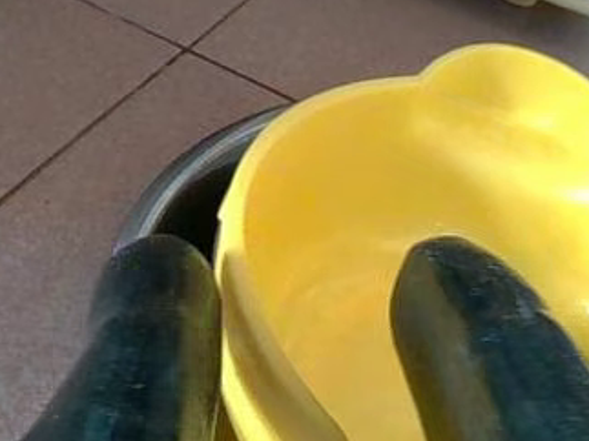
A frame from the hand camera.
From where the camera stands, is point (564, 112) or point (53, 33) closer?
point (564, 112)

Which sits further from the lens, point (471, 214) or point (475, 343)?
point (471, 214)

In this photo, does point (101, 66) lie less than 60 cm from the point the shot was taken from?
yes

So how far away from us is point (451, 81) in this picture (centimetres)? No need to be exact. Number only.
17

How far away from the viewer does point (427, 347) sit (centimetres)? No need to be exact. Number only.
9

